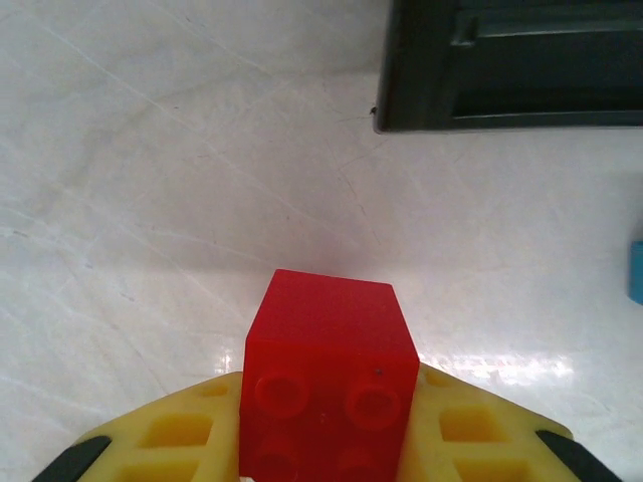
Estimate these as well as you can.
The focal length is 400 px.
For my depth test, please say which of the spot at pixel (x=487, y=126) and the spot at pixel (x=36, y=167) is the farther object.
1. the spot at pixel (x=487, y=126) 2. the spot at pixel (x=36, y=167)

2

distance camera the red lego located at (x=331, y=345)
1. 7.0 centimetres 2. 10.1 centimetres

1

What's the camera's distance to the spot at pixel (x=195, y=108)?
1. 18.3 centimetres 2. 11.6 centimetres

2

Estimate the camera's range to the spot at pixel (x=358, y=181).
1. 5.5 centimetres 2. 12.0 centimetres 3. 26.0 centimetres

2

